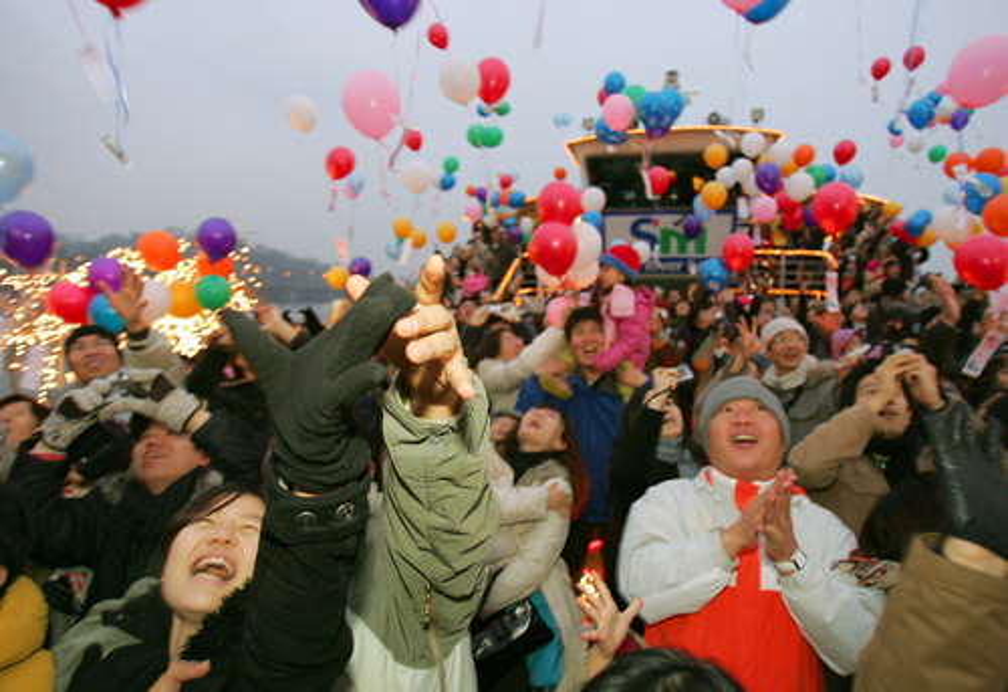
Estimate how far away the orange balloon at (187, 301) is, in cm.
394.7
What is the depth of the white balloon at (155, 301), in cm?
353.9
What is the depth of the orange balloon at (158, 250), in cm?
399.6
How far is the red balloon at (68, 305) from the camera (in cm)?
359.6
